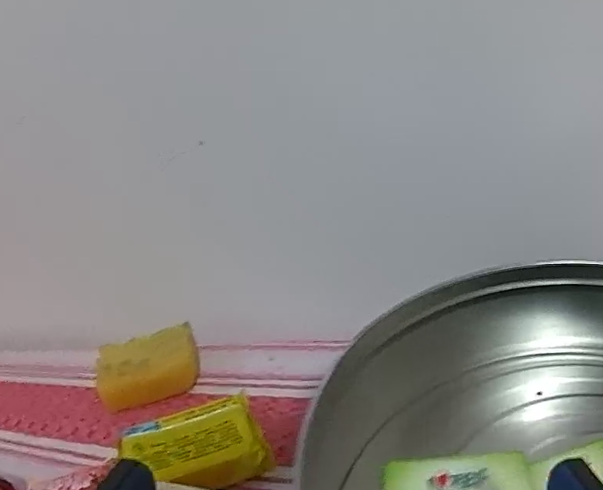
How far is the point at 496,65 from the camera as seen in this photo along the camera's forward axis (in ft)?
0.779

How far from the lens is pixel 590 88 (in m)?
0.230

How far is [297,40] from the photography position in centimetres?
25.1

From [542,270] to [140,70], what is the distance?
0.851 ft

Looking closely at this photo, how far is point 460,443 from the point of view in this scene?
198 millimetres

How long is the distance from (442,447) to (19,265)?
334 millimetres

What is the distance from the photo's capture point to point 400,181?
27.1 cm

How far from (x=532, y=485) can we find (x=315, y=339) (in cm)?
20.0

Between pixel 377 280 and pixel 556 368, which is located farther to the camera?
pixel 377 280

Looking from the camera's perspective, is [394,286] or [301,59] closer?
[301,59]

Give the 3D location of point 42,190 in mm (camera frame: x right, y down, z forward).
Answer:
(-188, -46, 307)

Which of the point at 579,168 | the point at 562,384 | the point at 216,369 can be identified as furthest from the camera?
the point at 216,369

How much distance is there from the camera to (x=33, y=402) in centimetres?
27.9

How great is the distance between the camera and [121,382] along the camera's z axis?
25.8cm

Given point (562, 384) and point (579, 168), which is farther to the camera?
point (579, 168)

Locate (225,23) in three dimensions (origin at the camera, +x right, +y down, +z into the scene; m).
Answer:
(-0.046, -0.130, 0.253)

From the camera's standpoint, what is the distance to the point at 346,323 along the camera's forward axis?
307mm

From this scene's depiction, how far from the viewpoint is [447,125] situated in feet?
0.837

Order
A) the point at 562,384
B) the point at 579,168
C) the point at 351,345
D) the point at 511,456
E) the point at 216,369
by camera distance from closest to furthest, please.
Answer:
the point at 511,456, the point at 351,345, the point at 562,384, the point at 579,168, the point at 216,369

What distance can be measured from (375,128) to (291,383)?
0.510ft

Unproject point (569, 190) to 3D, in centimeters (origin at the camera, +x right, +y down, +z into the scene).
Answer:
(16.0, -3.9, 25.4)

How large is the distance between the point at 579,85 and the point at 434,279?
0.502 ft

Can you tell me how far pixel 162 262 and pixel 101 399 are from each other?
0.100m
